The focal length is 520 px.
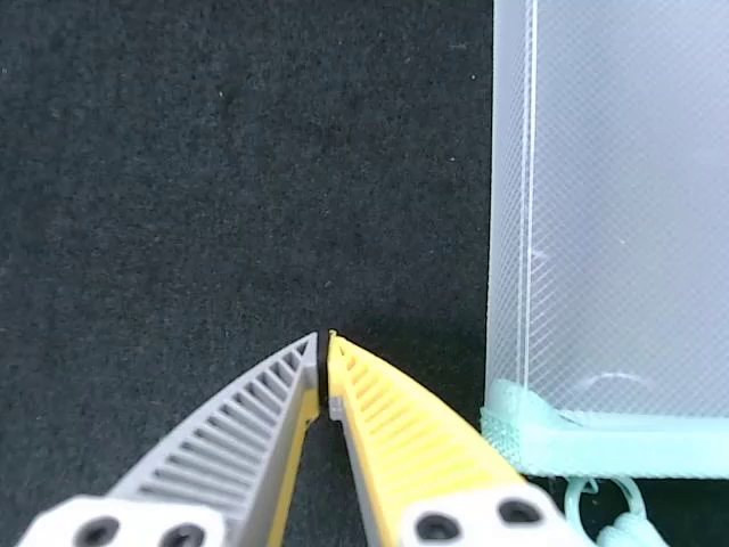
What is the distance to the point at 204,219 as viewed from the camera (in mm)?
144

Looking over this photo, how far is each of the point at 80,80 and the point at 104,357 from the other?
0.078 metres

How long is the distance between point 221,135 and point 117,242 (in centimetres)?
4.1

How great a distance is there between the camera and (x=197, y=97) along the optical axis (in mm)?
147

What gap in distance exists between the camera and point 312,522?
13.9cm

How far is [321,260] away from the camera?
0.143 meters

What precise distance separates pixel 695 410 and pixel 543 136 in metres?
0.086

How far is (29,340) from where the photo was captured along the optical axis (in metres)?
0.141

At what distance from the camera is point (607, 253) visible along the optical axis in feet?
0.476

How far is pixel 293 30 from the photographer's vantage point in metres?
0.147

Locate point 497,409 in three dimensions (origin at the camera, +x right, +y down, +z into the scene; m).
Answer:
(0.038, 0.037, 0.135)

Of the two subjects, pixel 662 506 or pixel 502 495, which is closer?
pixel 502 495

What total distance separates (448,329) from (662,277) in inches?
2.43

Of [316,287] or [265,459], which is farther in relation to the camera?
[316,287]

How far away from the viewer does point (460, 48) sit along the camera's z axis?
14.8cm

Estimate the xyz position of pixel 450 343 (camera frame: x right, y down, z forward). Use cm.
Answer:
(2.7, 2.1, 14.1)

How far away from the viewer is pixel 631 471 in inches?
4.78

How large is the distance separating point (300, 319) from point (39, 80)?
100mm

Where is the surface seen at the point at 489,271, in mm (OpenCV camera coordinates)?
(38, 1, 143)
